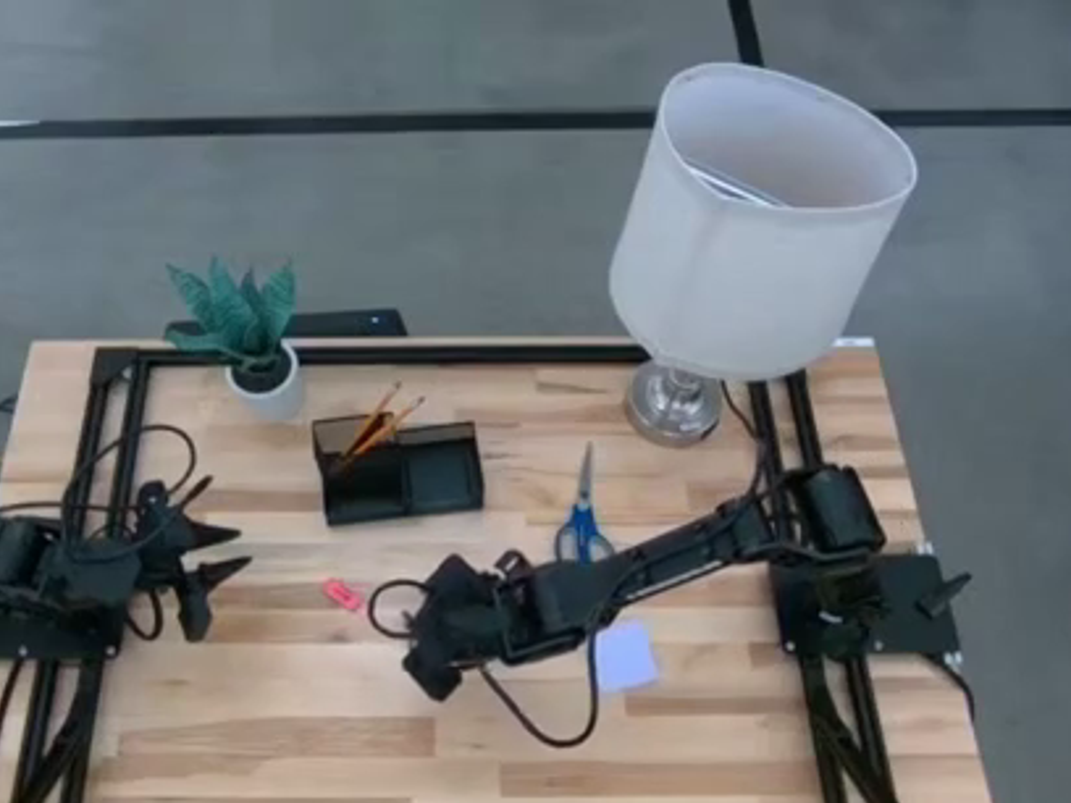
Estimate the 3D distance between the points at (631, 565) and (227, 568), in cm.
45.6
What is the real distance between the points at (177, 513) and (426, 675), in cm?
31.2
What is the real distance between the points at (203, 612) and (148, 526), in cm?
10.7
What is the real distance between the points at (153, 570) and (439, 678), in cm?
32.1
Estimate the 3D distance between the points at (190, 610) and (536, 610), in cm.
36.5
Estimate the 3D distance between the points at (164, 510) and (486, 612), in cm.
35.2
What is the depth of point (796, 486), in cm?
71.4
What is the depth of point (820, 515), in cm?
68.9
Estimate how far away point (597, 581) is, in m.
0.741
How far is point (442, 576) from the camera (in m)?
0.878
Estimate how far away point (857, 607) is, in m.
0.900
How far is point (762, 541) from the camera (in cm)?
66.5
